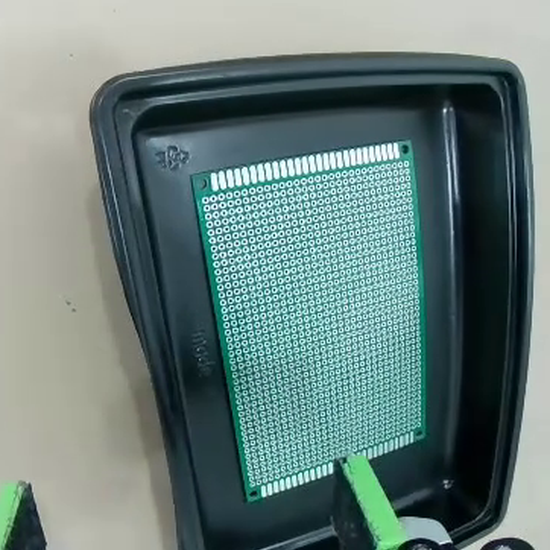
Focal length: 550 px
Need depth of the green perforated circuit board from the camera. 17.1 cm
